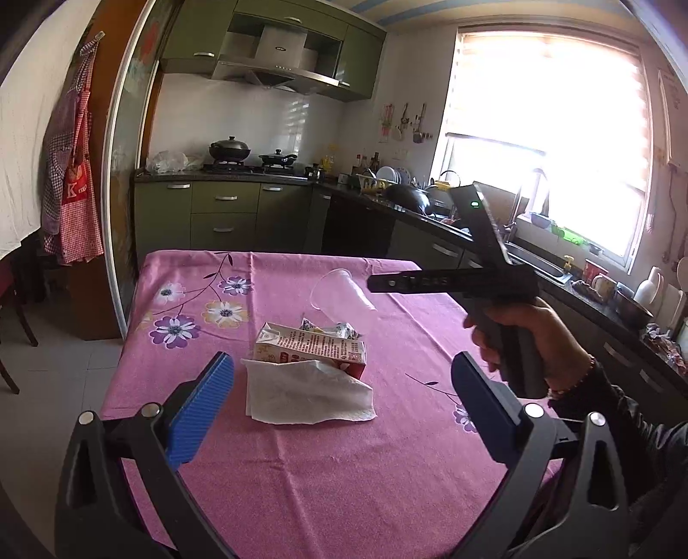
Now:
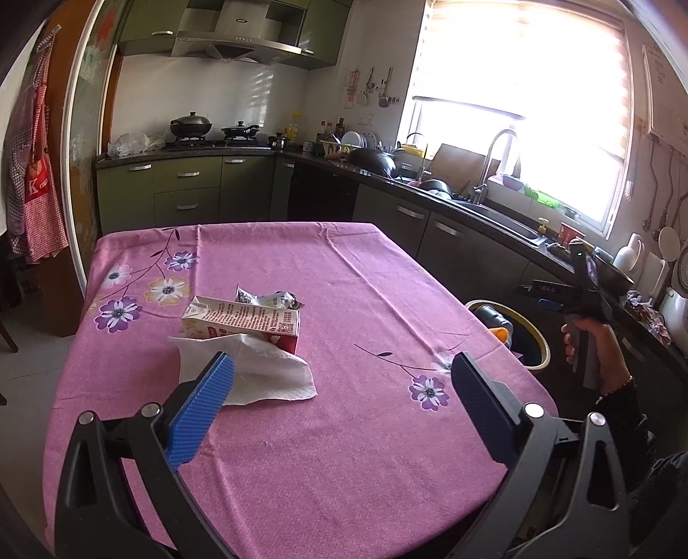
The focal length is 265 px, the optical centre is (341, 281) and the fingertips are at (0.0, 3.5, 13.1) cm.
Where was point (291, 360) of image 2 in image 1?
[358, 385]
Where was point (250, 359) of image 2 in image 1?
[322, 383]
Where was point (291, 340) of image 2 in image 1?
[359, 367]
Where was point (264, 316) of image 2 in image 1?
[333, 345]
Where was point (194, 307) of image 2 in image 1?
[266, 333]
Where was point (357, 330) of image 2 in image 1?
[406, 361]
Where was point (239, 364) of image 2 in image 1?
[310, 387]
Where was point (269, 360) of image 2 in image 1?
[339, 385]
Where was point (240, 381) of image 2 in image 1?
[307, 403]
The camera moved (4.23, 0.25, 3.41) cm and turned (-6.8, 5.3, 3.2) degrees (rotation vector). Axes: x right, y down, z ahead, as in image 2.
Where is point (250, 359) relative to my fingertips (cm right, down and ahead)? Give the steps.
In image 1: (322, 383)
Lens distortion: too large to triangulate
Estimated depth ≈ 21.3 cm
Right of the camera ≈ -7.9 cm
Down from the camera ≈ 6.7 cm
From the fingertips = (right, down, depth) − fingertips = (-7.9, 6.7, 21.3) − (0.0, 3.5, 13.1) = (-7.9, 3.2, 8.2) cm
If I closed now, would that point be between the fingertips? no
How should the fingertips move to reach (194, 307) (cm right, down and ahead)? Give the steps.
In image 1: (266, 333)
Lens distortion: too large to triangulate
Estimated depth ≈ 22.6 cm
Right of the camera ≈ -14.2 cm
Down from the camera ≈ 2.5 cm
From the fingertips = (right, down, depth) − fingertips = (-14.2, 2.5, 22.6) − (0.0, 3.5, 13.1) = (-14.2, -1.0, 9.5) cm
If I closed now, would that point be between the fingertips? no
